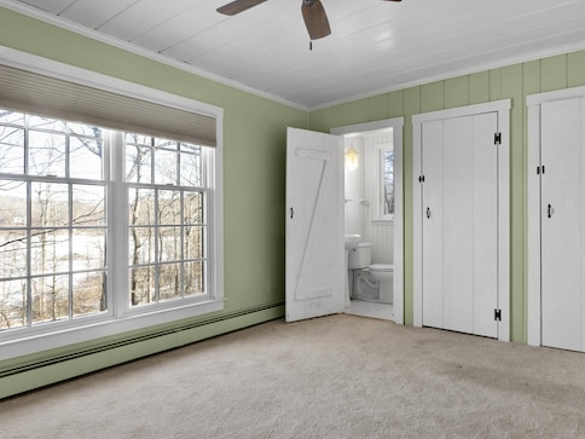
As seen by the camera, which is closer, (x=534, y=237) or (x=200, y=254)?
(x=534, y=237)

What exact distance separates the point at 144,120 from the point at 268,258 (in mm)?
1857

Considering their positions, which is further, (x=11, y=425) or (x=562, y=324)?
(x=562, y=324)

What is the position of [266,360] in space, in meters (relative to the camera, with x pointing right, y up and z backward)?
(-0.19, -1.09, -3.09)

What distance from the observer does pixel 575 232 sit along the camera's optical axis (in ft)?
9.84

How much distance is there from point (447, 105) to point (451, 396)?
2.62m

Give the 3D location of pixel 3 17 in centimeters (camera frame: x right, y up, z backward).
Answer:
(-176, 124, -262)

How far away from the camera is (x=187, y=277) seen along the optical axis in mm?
3672

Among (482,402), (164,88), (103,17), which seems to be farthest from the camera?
(164,88)

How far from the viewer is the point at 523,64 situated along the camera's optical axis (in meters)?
3.27

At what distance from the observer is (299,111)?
4796mm

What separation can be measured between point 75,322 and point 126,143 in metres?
1.37

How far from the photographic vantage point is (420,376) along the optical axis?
265 cm

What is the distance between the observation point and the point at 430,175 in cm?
382

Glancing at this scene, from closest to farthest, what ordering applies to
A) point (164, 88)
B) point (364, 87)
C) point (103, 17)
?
1. point (103, 17)
2. point (164, 88)
3. point (364, 87)

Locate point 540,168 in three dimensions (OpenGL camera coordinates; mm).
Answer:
(2090, 427, -3161)

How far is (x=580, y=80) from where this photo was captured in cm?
298

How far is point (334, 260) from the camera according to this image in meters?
4.57

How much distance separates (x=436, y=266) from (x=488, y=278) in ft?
1.63

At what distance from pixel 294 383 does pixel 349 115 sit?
3039mm

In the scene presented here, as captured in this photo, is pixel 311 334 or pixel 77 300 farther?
pixel 311 334

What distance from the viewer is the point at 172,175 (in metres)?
3.58

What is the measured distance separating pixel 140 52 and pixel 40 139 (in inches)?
40.3
